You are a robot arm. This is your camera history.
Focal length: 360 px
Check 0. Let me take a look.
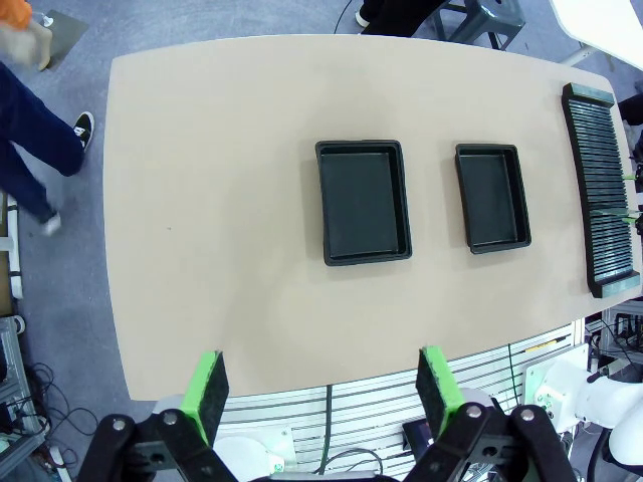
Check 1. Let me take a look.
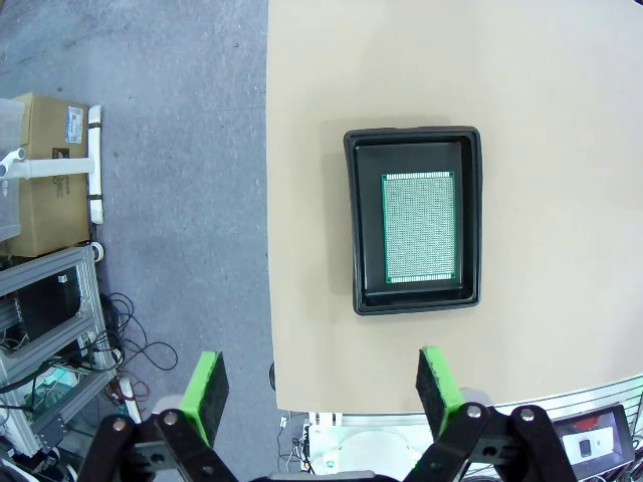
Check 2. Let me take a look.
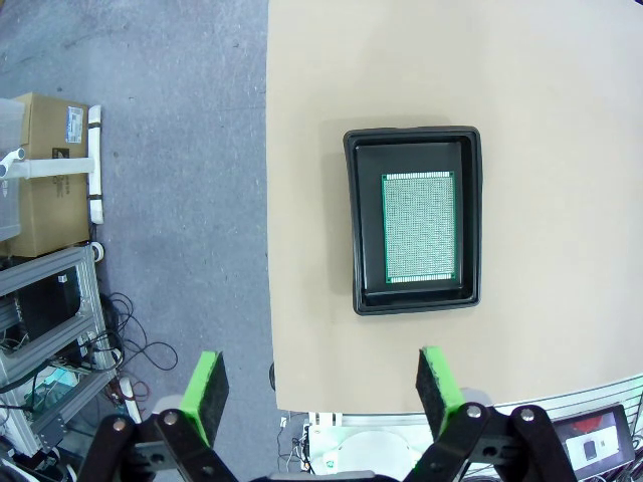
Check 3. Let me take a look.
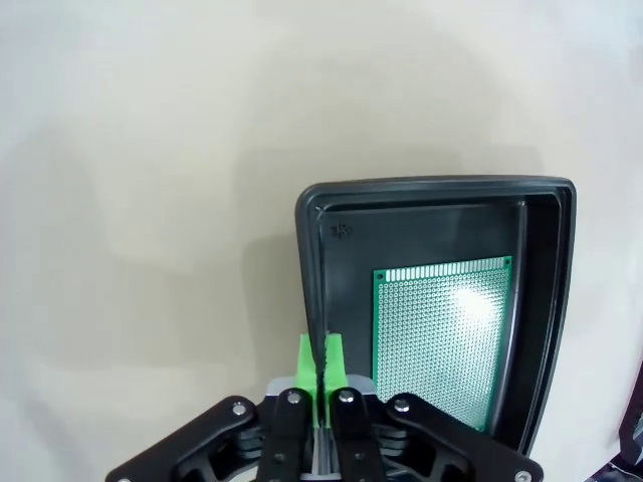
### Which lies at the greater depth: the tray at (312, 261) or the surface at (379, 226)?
the surface at (379, 226)

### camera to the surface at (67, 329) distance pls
~0.137 m

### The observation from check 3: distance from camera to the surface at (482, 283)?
~0.166 m

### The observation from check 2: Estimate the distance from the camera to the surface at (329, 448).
~0.598 m

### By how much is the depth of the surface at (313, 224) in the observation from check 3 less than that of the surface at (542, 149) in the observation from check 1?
0.240 m

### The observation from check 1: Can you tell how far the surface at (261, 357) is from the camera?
~1.420 m

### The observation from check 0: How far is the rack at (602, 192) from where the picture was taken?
~0.638 m

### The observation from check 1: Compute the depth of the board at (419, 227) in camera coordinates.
~0.382 m

